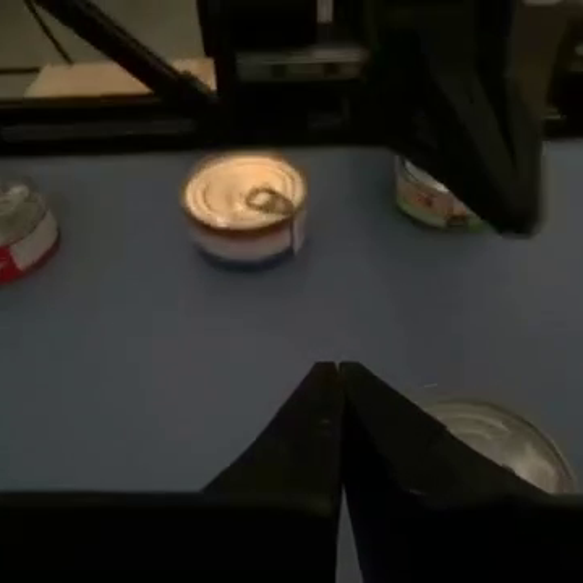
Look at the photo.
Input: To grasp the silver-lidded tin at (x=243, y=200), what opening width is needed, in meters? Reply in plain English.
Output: 0.078 meters wide.
